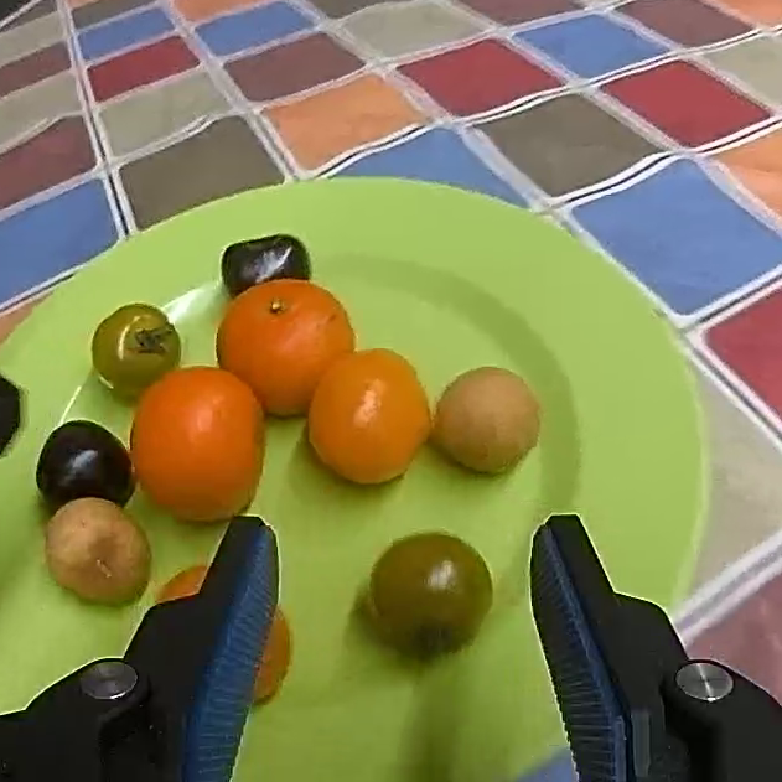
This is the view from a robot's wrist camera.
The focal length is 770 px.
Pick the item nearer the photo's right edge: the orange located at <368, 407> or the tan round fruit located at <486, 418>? the tan round fruit
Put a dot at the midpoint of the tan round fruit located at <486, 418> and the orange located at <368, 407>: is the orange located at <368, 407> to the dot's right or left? left
